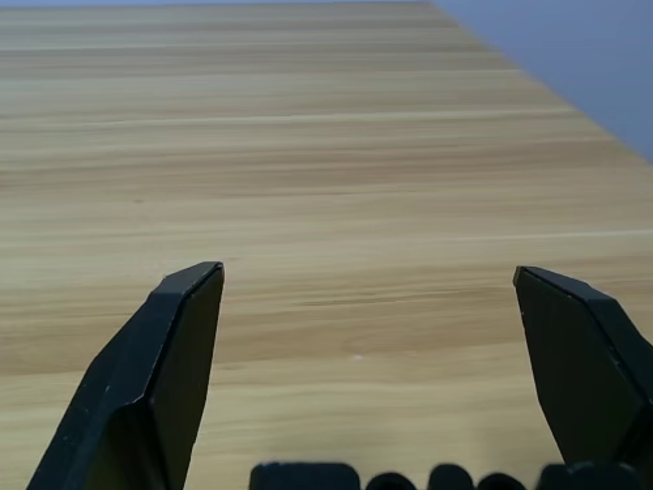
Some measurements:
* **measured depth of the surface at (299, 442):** 19.1cm.
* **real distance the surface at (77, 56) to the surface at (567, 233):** 51.9cm.
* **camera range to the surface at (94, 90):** 49.1cm.
